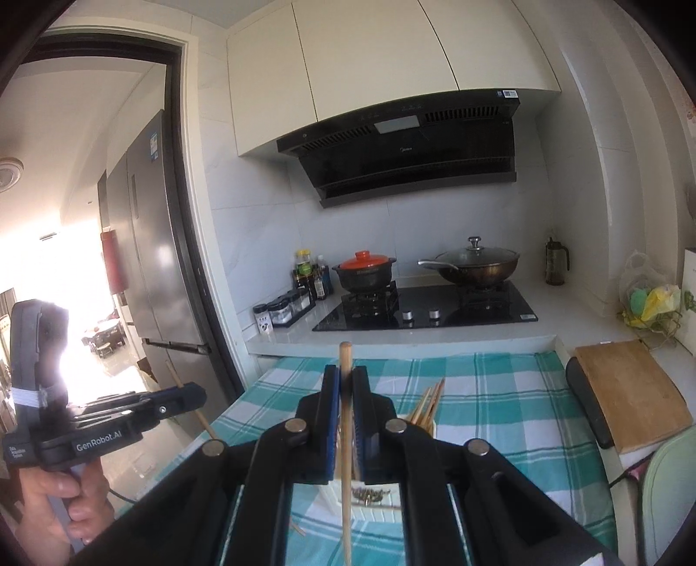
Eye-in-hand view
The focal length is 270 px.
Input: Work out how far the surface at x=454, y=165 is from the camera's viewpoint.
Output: ~905mm
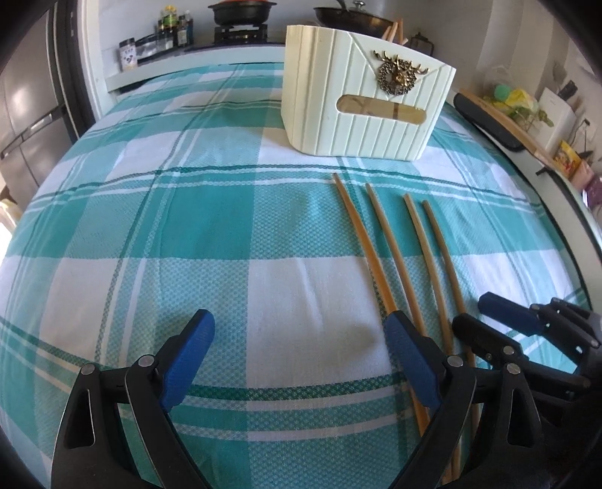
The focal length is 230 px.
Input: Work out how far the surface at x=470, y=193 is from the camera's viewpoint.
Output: ~214mm
